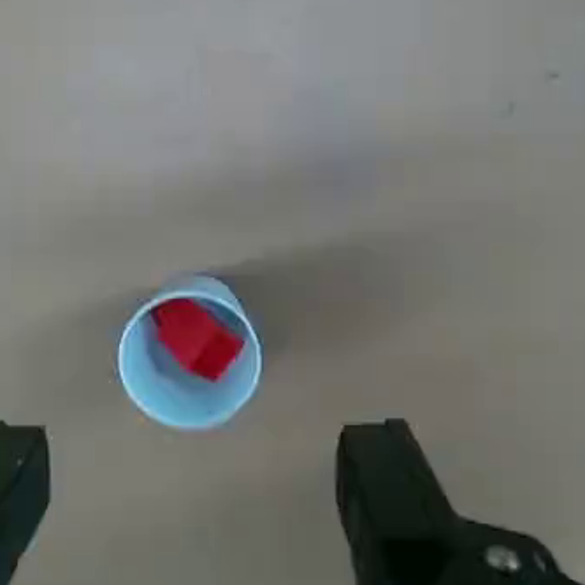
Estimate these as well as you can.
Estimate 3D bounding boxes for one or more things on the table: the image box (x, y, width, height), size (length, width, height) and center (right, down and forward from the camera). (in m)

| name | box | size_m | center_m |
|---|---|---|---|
| light blue cup | [118, 276, 144, 154] | [0.077, 0.075, 0.076] | [-0.060, 0.030, 0.411] |

